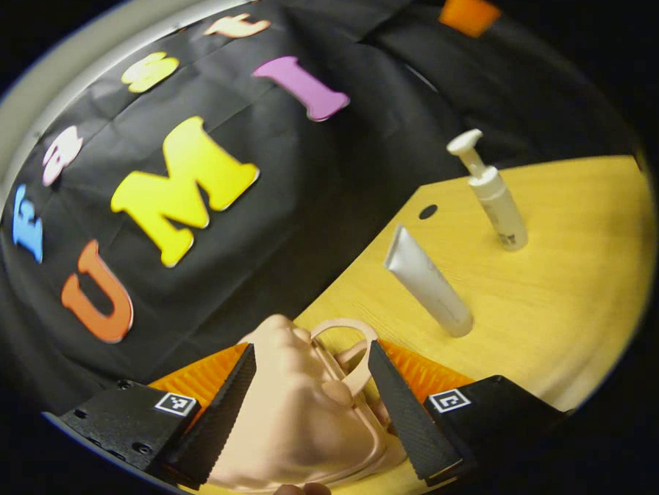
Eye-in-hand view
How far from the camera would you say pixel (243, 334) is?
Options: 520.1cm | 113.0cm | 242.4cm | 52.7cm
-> 52.7cm
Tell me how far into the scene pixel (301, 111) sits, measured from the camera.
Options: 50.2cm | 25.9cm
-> 50.2cm
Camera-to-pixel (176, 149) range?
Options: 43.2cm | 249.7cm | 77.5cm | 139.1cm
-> 43.2cm
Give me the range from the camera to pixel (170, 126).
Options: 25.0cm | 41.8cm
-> 41.8cm
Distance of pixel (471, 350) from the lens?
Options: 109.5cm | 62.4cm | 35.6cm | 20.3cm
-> 20.3cm
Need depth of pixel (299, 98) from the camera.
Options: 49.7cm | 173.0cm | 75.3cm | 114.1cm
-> 49.7cm
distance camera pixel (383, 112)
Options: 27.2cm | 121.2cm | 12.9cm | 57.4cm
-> 57.4cm
